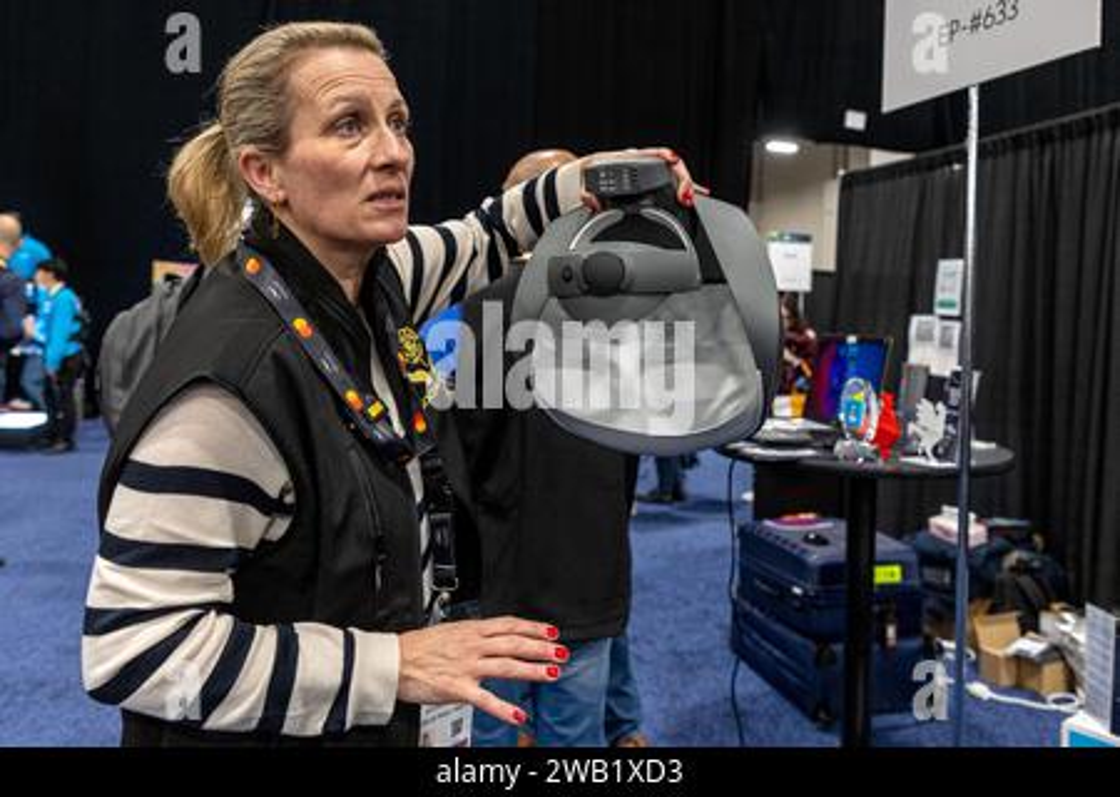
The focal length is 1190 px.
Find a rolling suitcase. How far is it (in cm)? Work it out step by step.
Pixel: (822, 666)
Edge pixels: (732, 643), (917, 691)
Apparent size = √((917 - 732)² + (691 - 643)²) = 191 px
True size ≈ 53.4 cm
Distance = focal length · true size / apparent size = 1190 · 53.4 / 191 = 332.7 cm
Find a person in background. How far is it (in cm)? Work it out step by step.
Pixel: (551, 544)
Edge pixels: (511, 170), (581, 743)
Apparent size = √((581 - 511)² + (743 - 170)²) = 577 px
True size ≈ 113.9 cm
Distance = focal length · true size / apparent size = 1190 · 113.9 / 577 = 234.9 cm
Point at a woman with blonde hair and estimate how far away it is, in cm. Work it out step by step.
Pixel: (302, 427)
Edge pixels: (267, 740), (347, 28)
Apparent size = √((347 - 267)² + (740 - 28)²) = 716 px
True size ≈ 83.1 cm
Distance = focal length · true size / apparent size = 1190 · 83.1 / 716 = 138.1 cm
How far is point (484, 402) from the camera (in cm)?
226.9
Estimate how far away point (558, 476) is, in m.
2.32
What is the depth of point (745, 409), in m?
1.31
